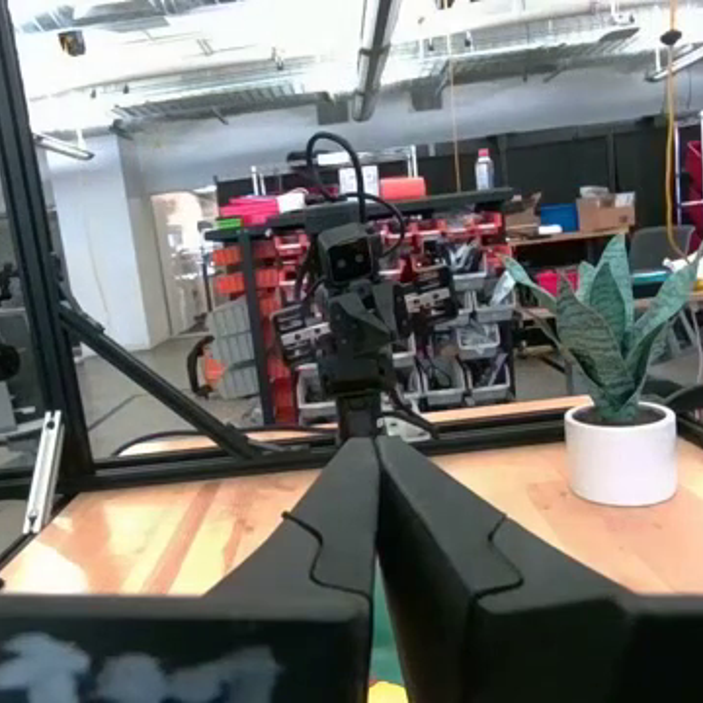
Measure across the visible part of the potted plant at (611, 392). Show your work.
Real size ≈ 23.4 cm
Opposite edges: (609, 245), (614, 504)
Size in pixels = √((614 - 609)² + (504 - 245)²) = 259 px
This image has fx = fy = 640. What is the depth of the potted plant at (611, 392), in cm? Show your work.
Depth = focal length · real size / size in pixels = 640 · 23.4 / 259 = 57.8 cm
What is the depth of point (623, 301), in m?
0.552
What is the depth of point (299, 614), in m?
0.035
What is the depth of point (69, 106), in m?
4.776
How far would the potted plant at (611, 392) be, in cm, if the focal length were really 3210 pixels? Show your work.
Depth = focal length · real size / size in pixels = 3210 · 23.4 / 259 = 290.0 cm
